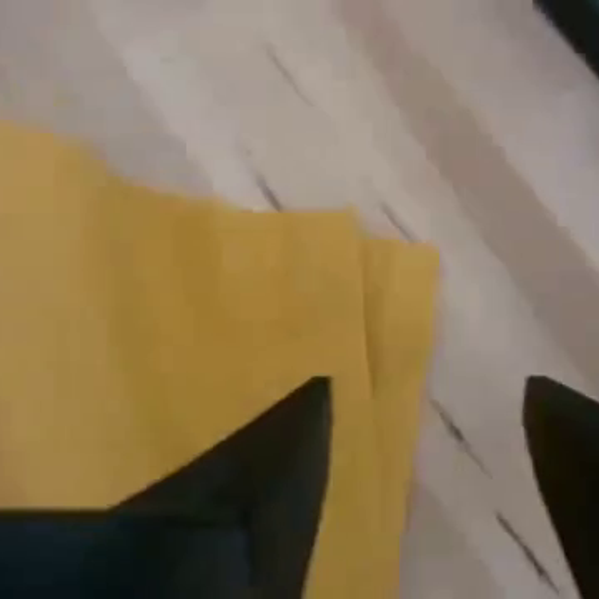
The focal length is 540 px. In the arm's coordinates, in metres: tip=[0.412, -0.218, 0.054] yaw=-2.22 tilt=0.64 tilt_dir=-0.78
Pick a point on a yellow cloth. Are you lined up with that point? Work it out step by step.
Yellow cloth: at (137, 310)
Spot straight below the gripper: (393, 412)
Gap right in the picture ≈ -0.076 m
Gap up in the picture ≈ 0.028 m
Picture right, in the arm's axes = (cos(yaw), sin(yaw)) = (cos(-2.22), sin(-2.22)) = (-0.605, -0.797)
Picture up, in the arm's axes = (-sin(yaw), cos(yaw)) = (0.797, -0.605)
Move = gap right × picture right + gap up × picture up = -0.076 × (-0.605, -0.797) + 0.028 × (0.797, -0.605) = (0.068, 0.044) m
Goal = tip + move = (0.412, -0.218) + (0.068, 0.044) = (0.480, -0.174) m
Distance to move = √(0.068² + 0.044²) = 0.081 m
Lined up (within 0.02 m)? 0.081 ≥ 0.02, so no
